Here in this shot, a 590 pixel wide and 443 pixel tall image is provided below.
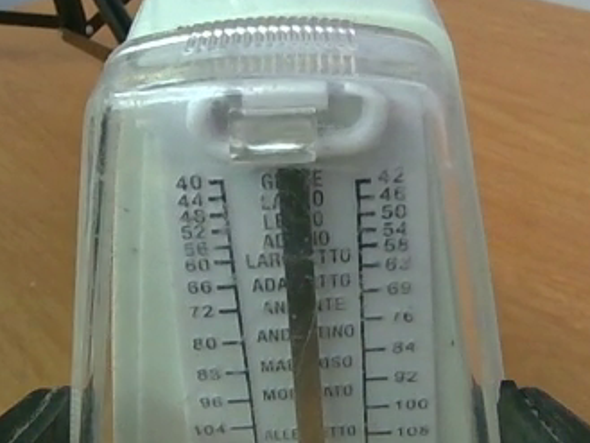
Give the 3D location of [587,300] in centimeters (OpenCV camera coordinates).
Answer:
(12.7, 3.4, 31.1)

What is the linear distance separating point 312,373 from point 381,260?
15mm

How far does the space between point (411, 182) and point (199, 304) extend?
28 millimetres

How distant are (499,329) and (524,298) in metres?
0.02

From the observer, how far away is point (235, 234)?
0.08m

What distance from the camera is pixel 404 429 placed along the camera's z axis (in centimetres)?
8.6

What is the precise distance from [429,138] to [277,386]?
3.3 centimetres

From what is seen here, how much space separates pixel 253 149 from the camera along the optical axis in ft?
0.25

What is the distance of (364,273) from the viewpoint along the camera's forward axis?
0.08 m

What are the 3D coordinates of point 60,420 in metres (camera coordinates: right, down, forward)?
(-0.029, 0.024, 0.087)

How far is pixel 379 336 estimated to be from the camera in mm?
83

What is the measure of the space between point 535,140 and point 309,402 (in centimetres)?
36.4

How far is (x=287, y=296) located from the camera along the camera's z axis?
0.08 meters

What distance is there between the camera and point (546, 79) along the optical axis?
0.47 m

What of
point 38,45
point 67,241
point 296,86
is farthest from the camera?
point 38,45

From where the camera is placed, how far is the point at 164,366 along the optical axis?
83 mm

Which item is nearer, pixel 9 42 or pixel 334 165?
pixel 334 165

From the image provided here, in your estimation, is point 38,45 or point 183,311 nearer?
point 183,311

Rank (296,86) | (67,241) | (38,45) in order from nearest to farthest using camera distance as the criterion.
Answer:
(296,86), (67,241), (38,45)

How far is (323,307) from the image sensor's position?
0.266ft

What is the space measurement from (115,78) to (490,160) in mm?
351

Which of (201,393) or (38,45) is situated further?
(38,45)

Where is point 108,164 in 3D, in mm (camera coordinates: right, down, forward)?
(-21, -6, 77)
